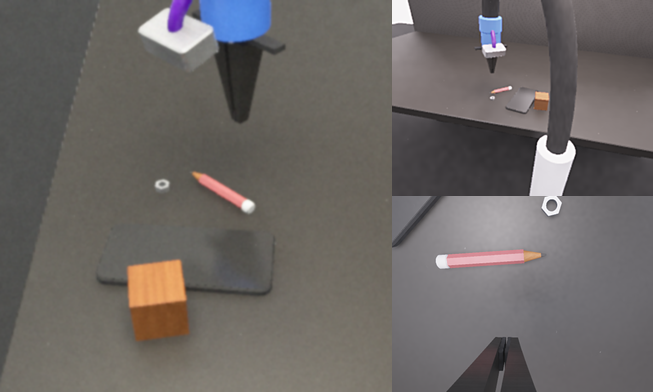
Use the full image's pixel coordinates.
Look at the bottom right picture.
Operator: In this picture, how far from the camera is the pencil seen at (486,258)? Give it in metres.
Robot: By my estimate, the pencil seen at (486,258) is 0.139 m from the camera.
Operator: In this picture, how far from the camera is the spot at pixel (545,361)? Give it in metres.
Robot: By my estimate, the spot at pixel (545,361) is 0.175 m from the camera.
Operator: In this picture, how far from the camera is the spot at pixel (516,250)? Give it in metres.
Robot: By my estimate, the spot at pixel (516,250) is 0.141 m from the camera.
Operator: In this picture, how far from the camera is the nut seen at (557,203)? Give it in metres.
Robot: By my estimate, the nut seen at (557,203) is 0.130 m from the camera.
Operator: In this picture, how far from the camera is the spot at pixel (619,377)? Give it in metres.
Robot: By my estimate, the spot at pixel (619,377) is 0.177 m from the camera.
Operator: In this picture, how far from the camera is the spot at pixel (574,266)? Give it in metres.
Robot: By my estimate, the spot at pixel (574,266) is 0.149 m from the camera.
